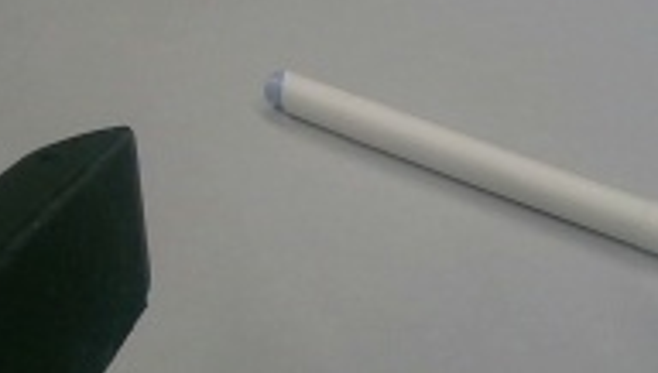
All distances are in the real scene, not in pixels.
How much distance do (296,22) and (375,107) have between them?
7.1 cm

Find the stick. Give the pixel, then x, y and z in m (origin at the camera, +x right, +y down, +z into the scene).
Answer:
[512, 172], at (0.050, -0.004, 0.200)

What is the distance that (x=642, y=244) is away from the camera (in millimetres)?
187

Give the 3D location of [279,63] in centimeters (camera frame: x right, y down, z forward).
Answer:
(-1.6, -4.3, 25.5)

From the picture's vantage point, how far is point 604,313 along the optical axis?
0.583 feet

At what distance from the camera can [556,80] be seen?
24.3 cm

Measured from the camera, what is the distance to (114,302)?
0.09 m

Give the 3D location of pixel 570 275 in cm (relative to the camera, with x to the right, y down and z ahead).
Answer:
(6.1, 2.2, 18.6)

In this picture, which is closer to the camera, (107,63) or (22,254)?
(22,254)

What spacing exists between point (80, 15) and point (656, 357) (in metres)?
0.22

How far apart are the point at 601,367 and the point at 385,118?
90mm

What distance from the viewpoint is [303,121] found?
0.764ft

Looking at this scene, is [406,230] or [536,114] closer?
[406,230]

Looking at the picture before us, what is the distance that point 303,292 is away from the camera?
18.7 centimetres

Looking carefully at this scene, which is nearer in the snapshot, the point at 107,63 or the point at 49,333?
the point at 49,333

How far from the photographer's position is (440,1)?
28.2 centimetres

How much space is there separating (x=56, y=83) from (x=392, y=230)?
0.13 meters

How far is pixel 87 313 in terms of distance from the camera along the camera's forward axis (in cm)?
8.1
